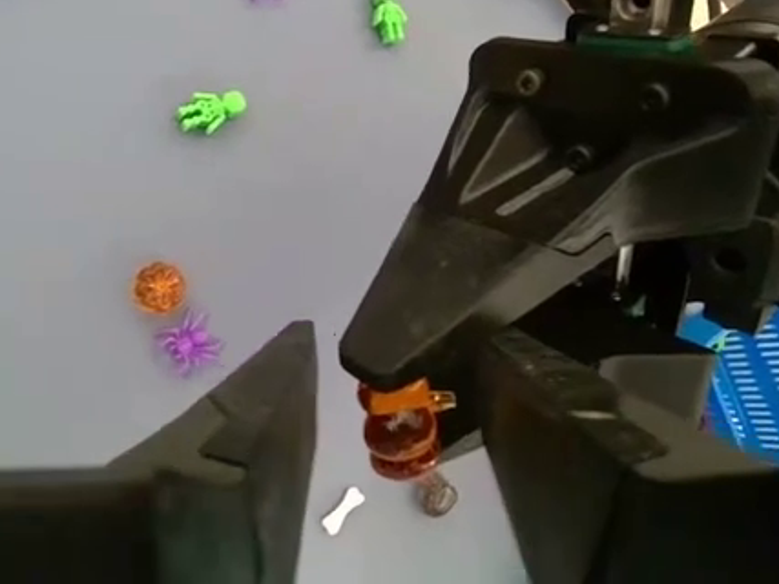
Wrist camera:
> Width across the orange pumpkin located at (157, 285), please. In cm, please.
Around 2.3 centimetres
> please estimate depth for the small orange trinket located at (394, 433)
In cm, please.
Around 9.4 centimetres
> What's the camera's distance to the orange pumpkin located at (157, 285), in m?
Around 0.270 metres
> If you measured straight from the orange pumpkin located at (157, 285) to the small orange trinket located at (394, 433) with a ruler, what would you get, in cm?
Around 19.9 centimetres
